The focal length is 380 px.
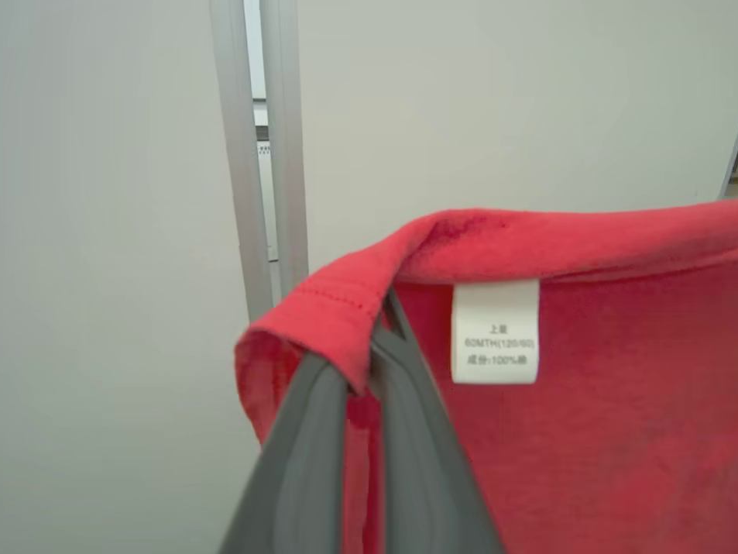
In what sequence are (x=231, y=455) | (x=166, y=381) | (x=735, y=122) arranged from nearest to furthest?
(x=166, y=381)
(x=231, y=455)
(x=735, y=122)

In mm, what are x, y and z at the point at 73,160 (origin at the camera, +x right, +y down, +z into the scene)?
(-281, -112, 337)

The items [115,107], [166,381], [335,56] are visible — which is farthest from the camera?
[166,381]

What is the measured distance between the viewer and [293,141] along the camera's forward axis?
42.1 centimetres

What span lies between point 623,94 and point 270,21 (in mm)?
559

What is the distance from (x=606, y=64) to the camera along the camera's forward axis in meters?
0.563

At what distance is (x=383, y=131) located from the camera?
458 millimetres

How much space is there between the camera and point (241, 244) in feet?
1.438

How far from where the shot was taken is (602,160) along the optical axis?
64.0 centimetres

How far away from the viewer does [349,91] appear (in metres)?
0.423

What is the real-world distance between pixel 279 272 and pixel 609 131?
576mm

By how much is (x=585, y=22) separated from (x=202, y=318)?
0.652 m

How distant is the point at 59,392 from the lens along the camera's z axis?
0.413 meters

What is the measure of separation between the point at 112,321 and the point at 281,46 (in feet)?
1.160

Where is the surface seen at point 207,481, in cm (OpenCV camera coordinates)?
(-24.1, 30.6, 55.5)

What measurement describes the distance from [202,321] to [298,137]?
250 millimetres

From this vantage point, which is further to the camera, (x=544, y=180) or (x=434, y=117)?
(x=544, y=180)

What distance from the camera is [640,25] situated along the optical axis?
560 mm

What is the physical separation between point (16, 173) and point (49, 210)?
0.042m

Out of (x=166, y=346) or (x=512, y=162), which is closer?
(x=166, y=346)

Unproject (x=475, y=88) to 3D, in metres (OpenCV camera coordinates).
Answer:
(0.138, -0.244, 0.487)

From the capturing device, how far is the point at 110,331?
1.351ft

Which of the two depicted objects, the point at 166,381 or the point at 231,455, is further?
the point at 231,455
